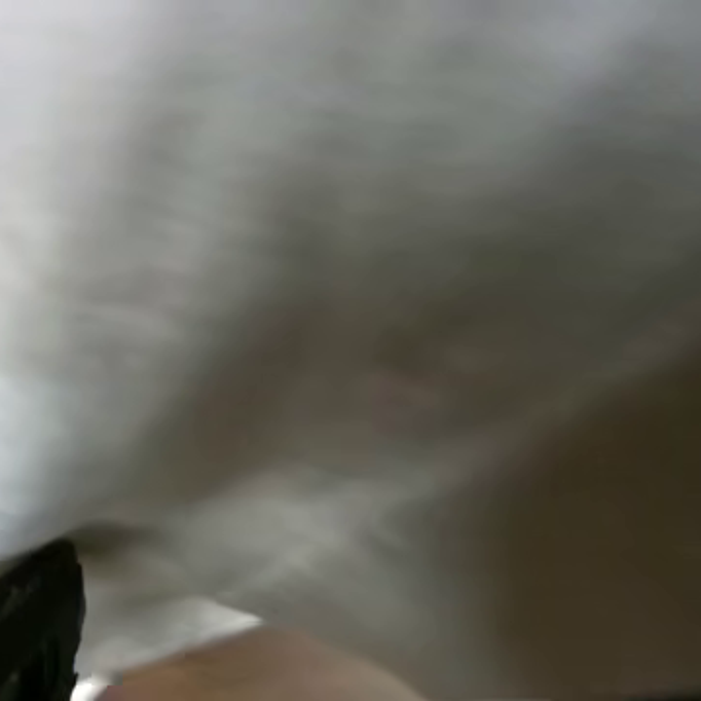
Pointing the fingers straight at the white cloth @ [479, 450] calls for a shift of 3 cm right and 0 cm up.
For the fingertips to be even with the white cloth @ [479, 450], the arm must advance 3 cm.
